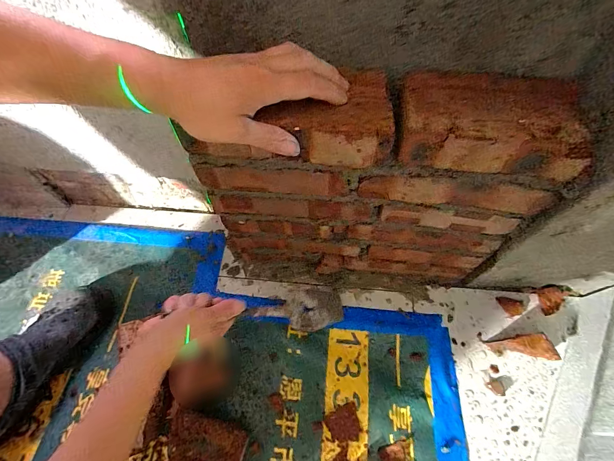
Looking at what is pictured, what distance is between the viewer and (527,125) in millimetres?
275

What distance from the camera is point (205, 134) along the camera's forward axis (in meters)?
0.269

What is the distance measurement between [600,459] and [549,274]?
0.815 feet

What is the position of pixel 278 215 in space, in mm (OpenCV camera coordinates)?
(-40, -21, 420)

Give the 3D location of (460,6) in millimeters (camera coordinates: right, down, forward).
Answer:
(139, -202, 271)

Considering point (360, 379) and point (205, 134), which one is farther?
point (360, 379)

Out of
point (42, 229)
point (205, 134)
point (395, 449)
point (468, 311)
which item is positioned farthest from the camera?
point (42, 229)

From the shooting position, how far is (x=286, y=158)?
12.59 inches

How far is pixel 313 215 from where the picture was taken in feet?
1.349

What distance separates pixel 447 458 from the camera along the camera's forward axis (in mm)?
423

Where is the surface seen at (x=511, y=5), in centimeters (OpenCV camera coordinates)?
(18.1, -20.0, 26.5)

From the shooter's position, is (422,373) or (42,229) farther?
(42,229)

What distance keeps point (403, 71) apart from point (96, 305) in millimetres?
594

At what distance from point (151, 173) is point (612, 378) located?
75.6 centimetres

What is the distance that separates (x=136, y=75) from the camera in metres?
0.235

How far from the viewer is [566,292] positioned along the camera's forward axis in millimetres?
531

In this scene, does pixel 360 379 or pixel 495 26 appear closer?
pixel 495 26

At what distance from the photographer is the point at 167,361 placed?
1.163 feet

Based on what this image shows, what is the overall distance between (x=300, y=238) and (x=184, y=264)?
0.856 ft

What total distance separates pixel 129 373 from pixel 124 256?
335mm

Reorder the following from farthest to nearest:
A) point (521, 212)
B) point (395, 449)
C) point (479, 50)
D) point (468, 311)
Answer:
point (468, 311)
point (395, 449)
point (521, 212)
point (479, 50)

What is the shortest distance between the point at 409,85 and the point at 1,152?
69.0 cm

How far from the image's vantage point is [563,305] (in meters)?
0.530
